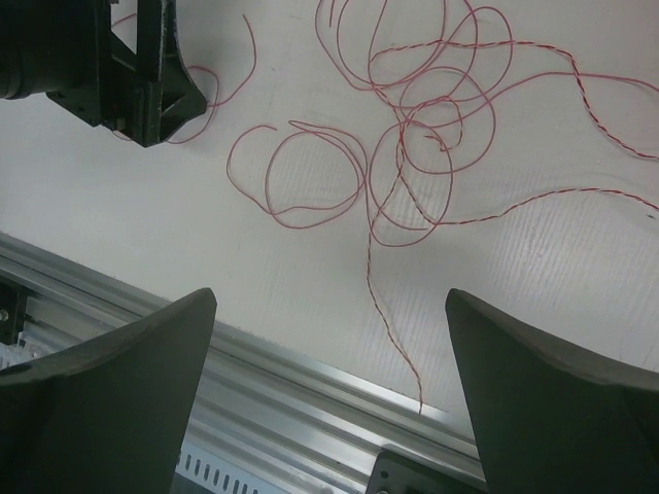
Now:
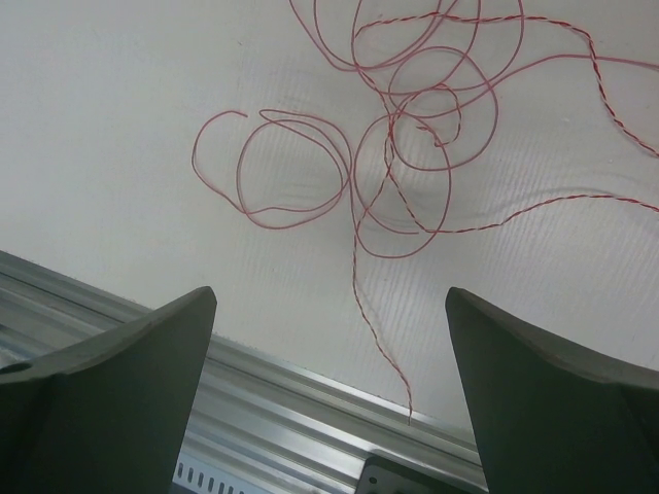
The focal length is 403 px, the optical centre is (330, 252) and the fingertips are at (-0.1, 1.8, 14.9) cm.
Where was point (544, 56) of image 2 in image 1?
[534, 73]
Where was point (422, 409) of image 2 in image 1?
[433, 402]
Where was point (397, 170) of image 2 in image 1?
[408, 173]
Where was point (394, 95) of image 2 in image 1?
[405, 108]
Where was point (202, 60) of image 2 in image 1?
[240, 83]
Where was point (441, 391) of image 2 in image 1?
[450, 384]
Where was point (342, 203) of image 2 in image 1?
[359, 203]
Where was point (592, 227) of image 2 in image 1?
[586, 222]
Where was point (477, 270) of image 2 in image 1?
[480, 260]
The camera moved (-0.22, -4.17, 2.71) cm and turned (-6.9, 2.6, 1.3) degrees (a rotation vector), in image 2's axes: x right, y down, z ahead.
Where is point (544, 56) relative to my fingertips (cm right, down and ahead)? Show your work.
Same point in image 1: (534, 73)
Lens distortion: small
With the camera's turn undone = (534, 73) rotated by (6.9, -2.6, -1.3) degrees = (519, 11)
Shift in y = 11 − 56 = -45 px
Pixels from centre = 11 − 252 = -241 px
Depth = (focal length × move down − pixels from centre × move ahead) / shift = (403 × (-4.17) − (-241) × 2.71) / (-45) = (-1680.51 − (-653.11)) / (-45) = -1027.4 / (-45) = 22.8 cm
Right of the camera ≈ 12.2 cm
Down from the camera ≈ -11.3 cm
Offset = (right, down, depth) − fingertips = (12.2, -11.3, 22.8) − (-0.1, 1.8, 14.9) = (12.3, -13.1, 7.9) cm
If I closed now, would that point be between the fingertips? no
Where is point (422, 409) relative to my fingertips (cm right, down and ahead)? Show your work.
Same point in image 1: (433, 402)
Lens distortion: small
With the camera's turn undone = (433, 402) rotated by (6.9, -2.6, -1.3) degrees = (413, 346)
Shift in y = 346 − 409 = -63 px
Pixels from centre = 346 − 252 = 94 px
Depth = (focal length × move down − pixels from centre × move ahead) / shift = (403 × (-4.17) − 94 × 2.71) / (-63) = (-1680.51 − 254.74) / (-63) = -1935.25 / (-63) = 30.7 cm
Right of the camera = (x − centre x) × depth / focal length = (422 − 330) × 30.7 / 403 = 7.0 cm
Down from the camera = (y − centre y) × depth / focal length = (409 − 252) × 30.7 / 403 = 12.0 cm
Offset = (right, down, depth) − fingertips = (7.0, 12.0, 30.7) − (-0.1, 1.8, 14.9) = (7.1, 10.2, 15.8) cm
If I closed now, would that point be between the fingertips? no
